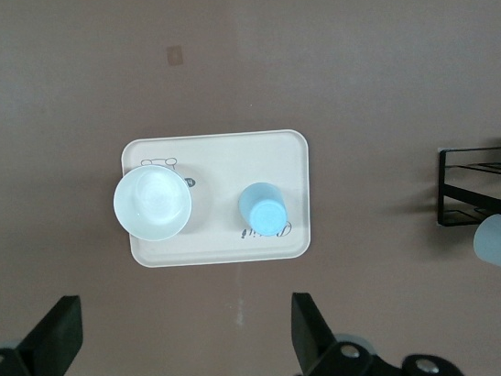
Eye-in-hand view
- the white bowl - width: 11.7 cm.
